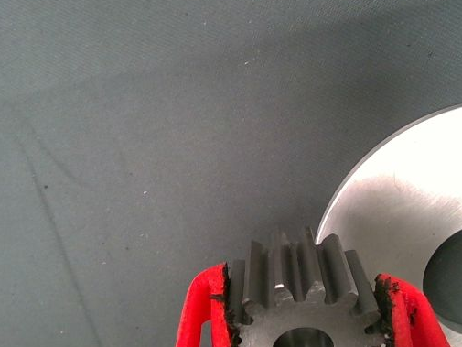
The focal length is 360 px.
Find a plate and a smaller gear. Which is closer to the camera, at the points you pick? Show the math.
Plate: at (398, 200), depth ≈ 13.5 cm
Smaller gear: at (304, 341), depth ≈ 8.9 cm
Compare the depths: 8.9 < 13.5
Answer: smaller gear
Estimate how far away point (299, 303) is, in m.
0.076
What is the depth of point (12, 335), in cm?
18.8
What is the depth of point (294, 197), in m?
0.149
